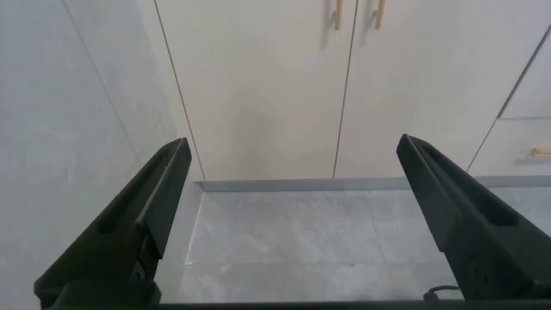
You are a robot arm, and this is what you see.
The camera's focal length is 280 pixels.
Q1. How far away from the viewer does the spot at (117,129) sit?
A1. 49 cm.

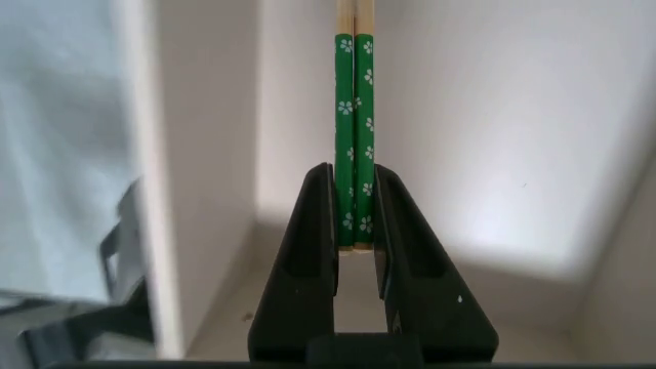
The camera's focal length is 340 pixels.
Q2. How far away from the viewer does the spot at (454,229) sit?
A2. 32 cm.

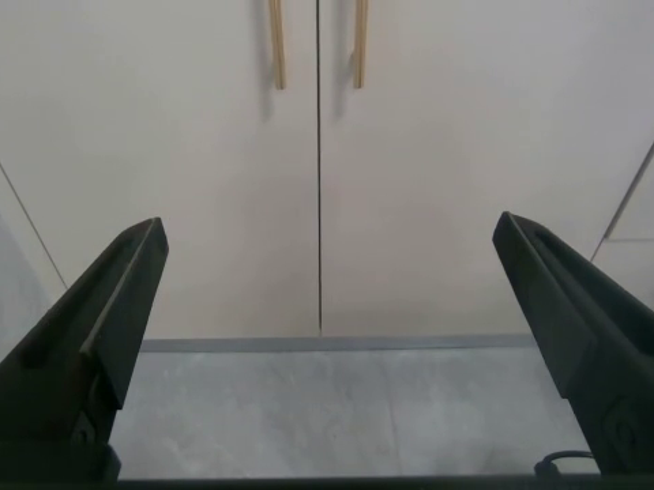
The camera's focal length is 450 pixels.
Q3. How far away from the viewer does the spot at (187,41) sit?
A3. 44 cm.

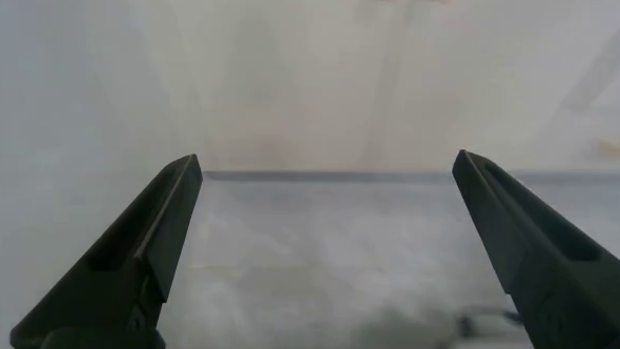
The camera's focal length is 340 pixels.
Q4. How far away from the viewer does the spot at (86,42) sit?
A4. 44 cm.

